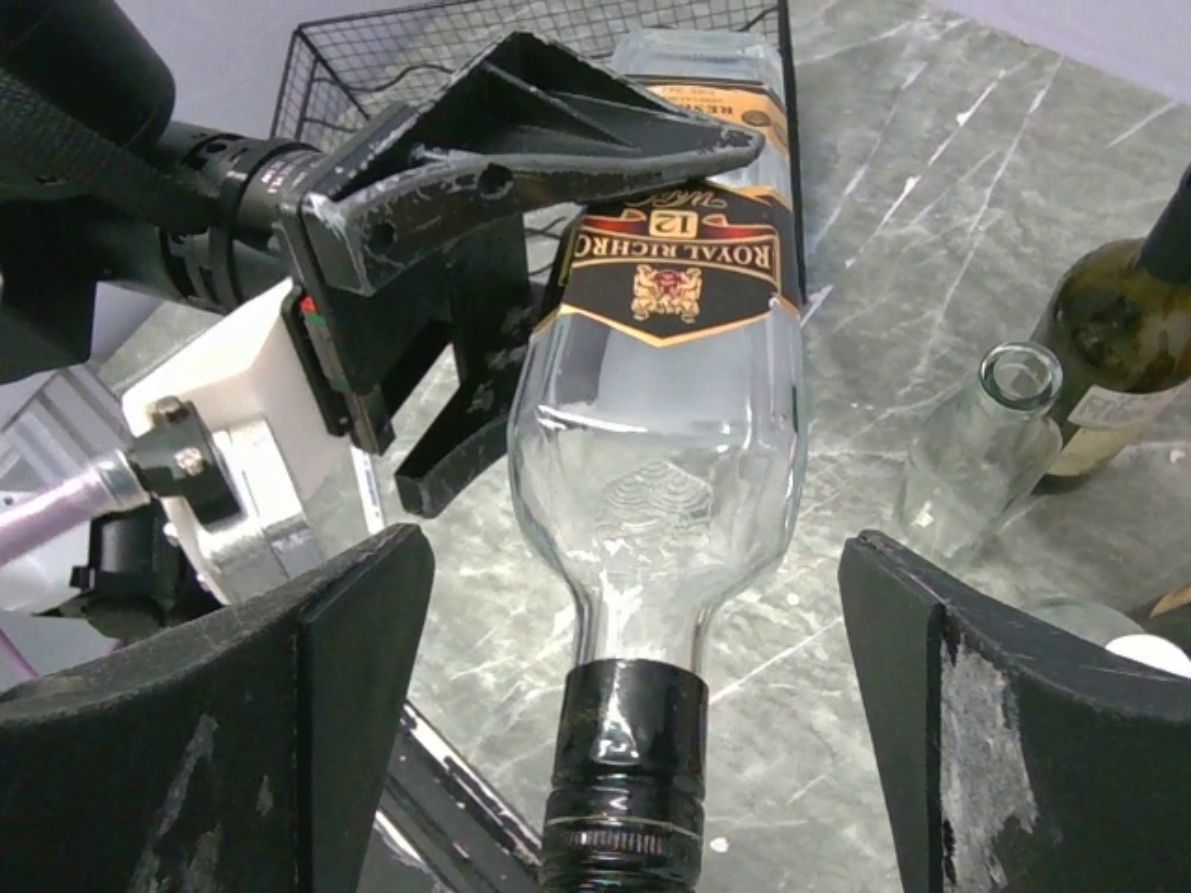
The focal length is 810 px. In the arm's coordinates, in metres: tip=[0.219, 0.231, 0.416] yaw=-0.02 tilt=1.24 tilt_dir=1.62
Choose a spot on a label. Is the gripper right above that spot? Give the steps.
Label: at (676, 268)
Spot straight below the gripper: (652, 562)
Offset right in the image: about 0.003 m
Offset up in the image: about 0.076 m
Image right, in the arm's axes = (cos(yaw), sin(yaw)) = (cos(-0.02), sin(-0.02)) = (1.000, -0.020)
Image up, in the arm's axes = (-sin(yaw), cos(yaw)) = (0.020, 1.000)
Move = offset right * image right + offset up * image up = 0.003 * (1.000, -0.020) + 0.076 * (0.020, 1.000) = (0.005, 0.076) m
Goal = tip + move = (0.219, 0.231) + (0.005, 0.076) = (0.224, 0.307) m
Length of the move = sqrt(0.005^2 + 0.076^2) = 0.076 m
Lined up (within 0.02 m)? 0.076 >= 0.02, so no
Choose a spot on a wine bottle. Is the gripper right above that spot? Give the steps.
Wine bottle: at (1130, 326)
Spot straight below the gripper: (652, 562)
Offset right in the image: about 0.174 m
Offset up in the image: about 0.140 m
Image right, in the arm's axes = (cos(yaw), sin(yaw)) = (cos(-0.02), sin(-0.02)) = (1.000, -0.020)
Image up, in the arm's axes = (-sin(yaw), cos(yaw)) = (0.020, 1.000)
Move = offset right * image right + offset up * image up = 0.174 * (1.000, -0.020) + 0.140 * (0.020, 1.000) = (0.177, 0.137) m
Goal = tip + move = (0.219, 0.231) + (0.177, 0.137) = (0.396, 0.368) m
Length of the move = sqrt(0.177^2 + 0.137^2) = 0.224 m
Lined up (within 0.02 m)? 0.224 >= 0.02, so no
